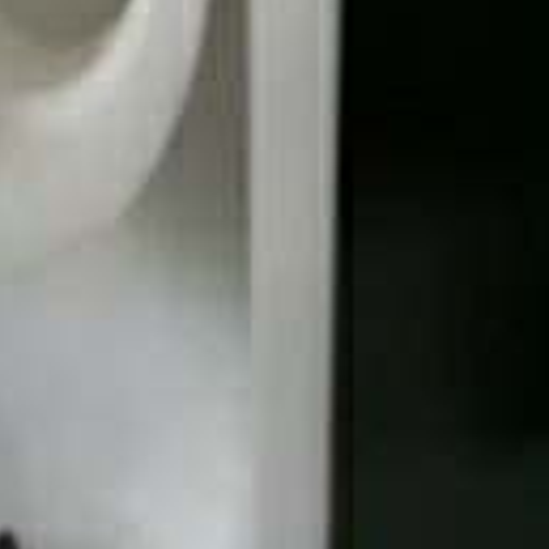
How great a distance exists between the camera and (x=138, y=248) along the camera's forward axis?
84 mm

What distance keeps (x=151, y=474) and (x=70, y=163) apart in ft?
0.14

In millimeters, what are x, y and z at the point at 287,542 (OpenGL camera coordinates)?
(1, -14, -61)

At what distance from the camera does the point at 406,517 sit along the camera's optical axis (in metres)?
0.10

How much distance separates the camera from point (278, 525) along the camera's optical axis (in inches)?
2.41

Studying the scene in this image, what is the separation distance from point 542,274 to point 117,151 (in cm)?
6.2

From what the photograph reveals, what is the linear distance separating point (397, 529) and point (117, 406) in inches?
1.62

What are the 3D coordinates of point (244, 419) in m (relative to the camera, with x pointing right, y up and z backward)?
(-0.004, -0.011, -0.091)

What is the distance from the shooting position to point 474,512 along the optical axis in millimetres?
99

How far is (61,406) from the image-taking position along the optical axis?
3.47 inches

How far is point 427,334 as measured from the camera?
0.09 m

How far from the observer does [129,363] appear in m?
0.09

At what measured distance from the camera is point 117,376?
0.09 meters

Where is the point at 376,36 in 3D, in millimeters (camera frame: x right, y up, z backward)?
(13, 16, -82)

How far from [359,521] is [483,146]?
3.4 centimetres

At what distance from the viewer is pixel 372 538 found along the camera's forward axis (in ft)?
0.32

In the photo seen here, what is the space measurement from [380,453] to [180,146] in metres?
0.04

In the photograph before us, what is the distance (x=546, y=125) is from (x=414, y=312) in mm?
21
